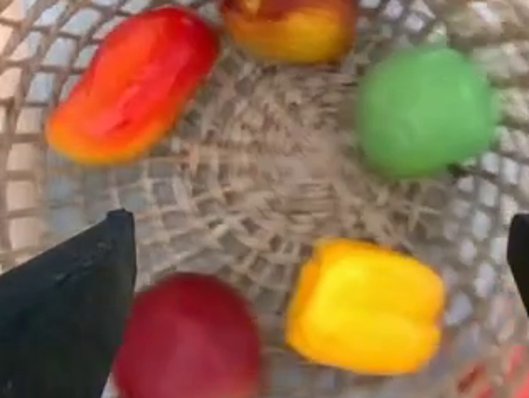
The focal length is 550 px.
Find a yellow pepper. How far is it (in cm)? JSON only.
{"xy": [368, 306], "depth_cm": 27.6}
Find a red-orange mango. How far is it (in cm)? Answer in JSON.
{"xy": [132, 86], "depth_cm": 29.2}
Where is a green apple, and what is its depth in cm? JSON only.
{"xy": [423, 110], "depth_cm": 29.3}
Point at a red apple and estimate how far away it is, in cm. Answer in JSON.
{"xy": [187, 349], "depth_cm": 25.2}
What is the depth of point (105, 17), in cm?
33.7
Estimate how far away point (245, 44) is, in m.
0.311
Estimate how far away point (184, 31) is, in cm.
30.2
